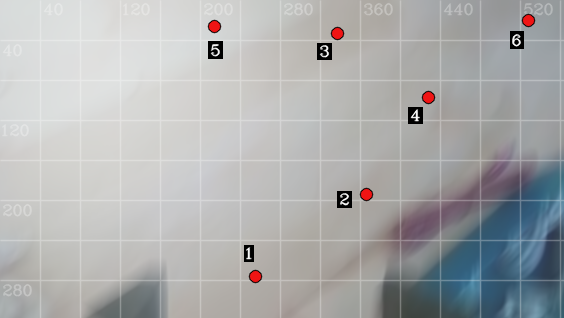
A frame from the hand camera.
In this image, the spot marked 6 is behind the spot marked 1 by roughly 226 mm.
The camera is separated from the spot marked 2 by 405 mm.
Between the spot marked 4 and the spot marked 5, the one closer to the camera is the spot marked 5.
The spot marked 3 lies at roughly 437 mm from the camera.
